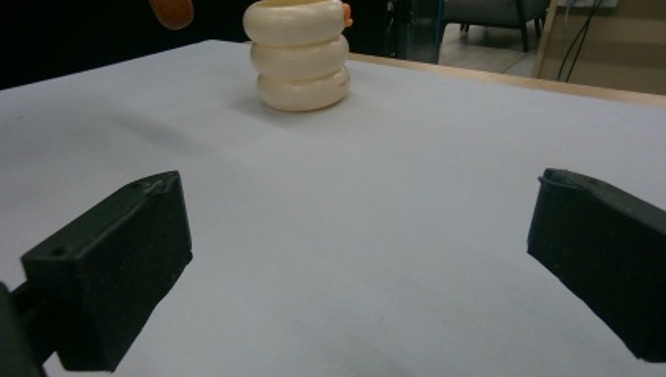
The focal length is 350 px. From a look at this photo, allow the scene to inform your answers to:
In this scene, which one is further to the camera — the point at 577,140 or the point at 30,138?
the point at 30,138

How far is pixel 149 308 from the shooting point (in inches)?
2.88

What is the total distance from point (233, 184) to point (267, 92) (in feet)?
0.459

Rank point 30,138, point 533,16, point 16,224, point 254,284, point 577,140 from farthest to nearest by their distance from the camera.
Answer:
point 533,16
point 30,138
point 577,140
point 16,224
point 254,284

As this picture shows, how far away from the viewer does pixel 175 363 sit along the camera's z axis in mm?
147

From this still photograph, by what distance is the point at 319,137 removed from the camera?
314 millimetres

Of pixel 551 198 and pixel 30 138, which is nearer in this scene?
pixel 551 198

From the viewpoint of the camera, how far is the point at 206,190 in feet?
0.835

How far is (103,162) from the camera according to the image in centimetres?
30.2

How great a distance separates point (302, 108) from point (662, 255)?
0.321m

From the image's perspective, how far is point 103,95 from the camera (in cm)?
45.5

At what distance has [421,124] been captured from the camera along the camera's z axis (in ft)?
1.055

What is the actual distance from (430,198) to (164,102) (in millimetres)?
349

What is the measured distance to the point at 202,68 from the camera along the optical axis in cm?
53.4

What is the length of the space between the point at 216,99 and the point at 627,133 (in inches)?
16.09

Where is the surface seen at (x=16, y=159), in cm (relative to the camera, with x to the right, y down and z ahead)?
(-29.3, -2.7, 31.8)

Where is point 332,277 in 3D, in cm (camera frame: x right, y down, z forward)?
(0.0, 4.7, 18.0)

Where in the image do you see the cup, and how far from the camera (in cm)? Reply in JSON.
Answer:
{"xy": [303, 59], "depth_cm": 32.8}
